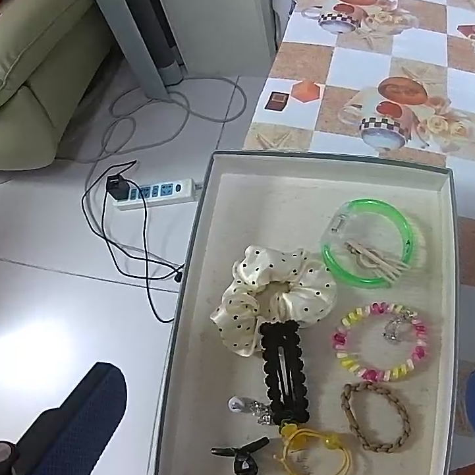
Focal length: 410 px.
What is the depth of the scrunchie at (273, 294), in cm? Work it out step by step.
True size ≈ 6.2 cm
Edges: (247, 248), (284, 321)
Size in pixels = √((284 − 247)² + (321 − 248)²) = 82 px
Distance from the camera = focal length × true size / size in pixels = 410 × 6.2 / 82 = 31.0 cm
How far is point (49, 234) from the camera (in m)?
1.022
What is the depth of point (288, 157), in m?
0.347
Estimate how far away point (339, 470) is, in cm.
27.3
